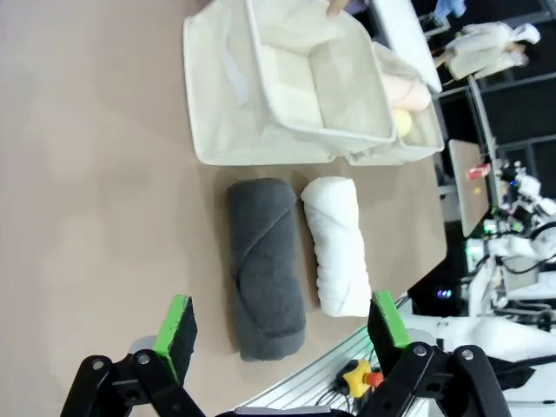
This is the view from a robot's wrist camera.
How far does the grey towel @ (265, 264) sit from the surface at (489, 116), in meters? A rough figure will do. 4.08 meters
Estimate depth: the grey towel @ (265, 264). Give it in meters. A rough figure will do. 0.34 meters
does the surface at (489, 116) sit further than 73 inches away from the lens yes
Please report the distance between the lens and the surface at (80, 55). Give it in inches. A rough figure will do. 11 inches
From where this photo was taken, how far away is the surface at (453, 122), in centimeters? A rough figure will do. 350 centimeters
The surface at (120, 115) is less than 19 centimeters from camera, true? no
